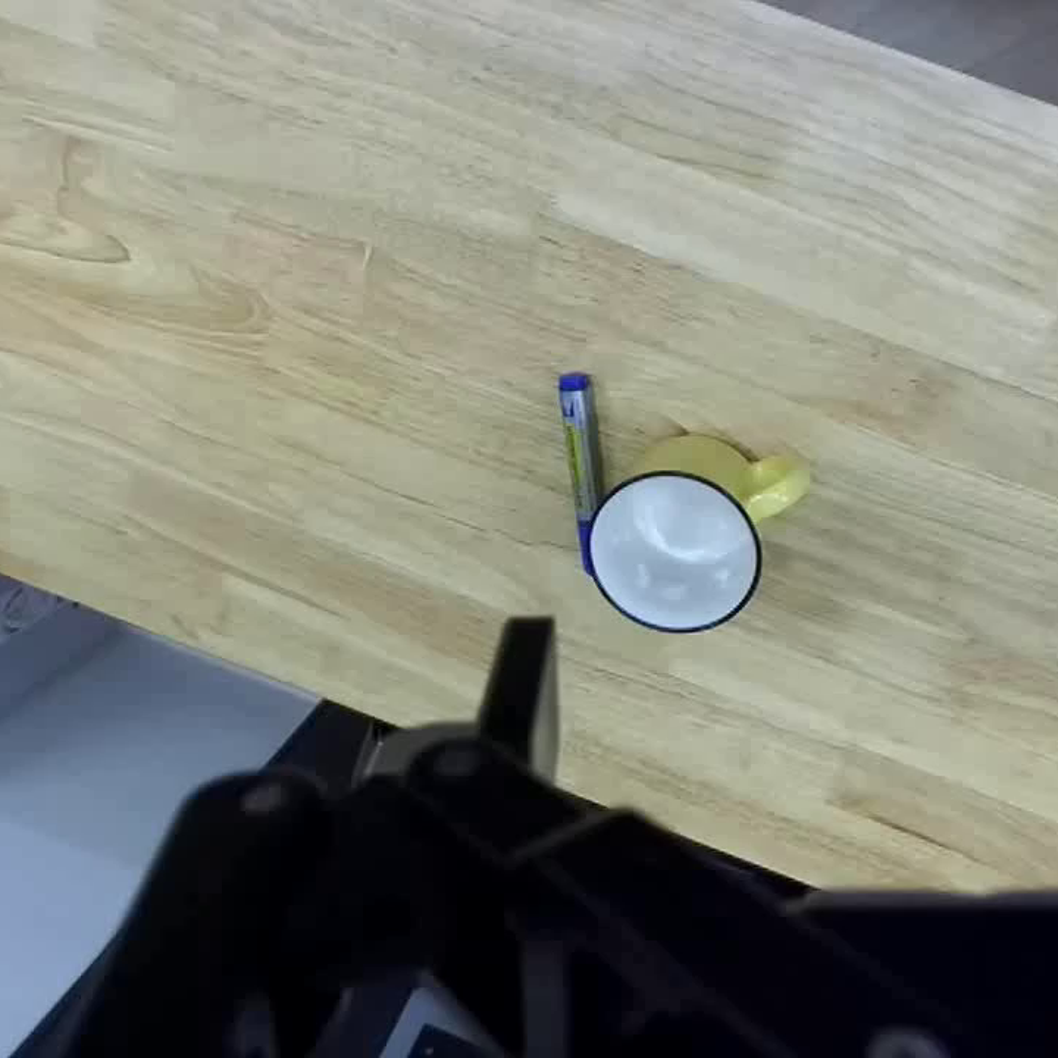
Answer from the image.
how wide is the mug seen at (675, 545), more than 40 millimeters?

Yep

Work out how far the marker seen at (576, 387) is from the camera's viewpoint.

Its depth is about 63.0 centimeters.

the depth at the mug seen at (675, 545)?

It's 59.0 centimeters away.

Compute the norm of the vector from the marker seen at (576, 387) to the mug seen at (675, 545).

I get 11.6 centimeters.

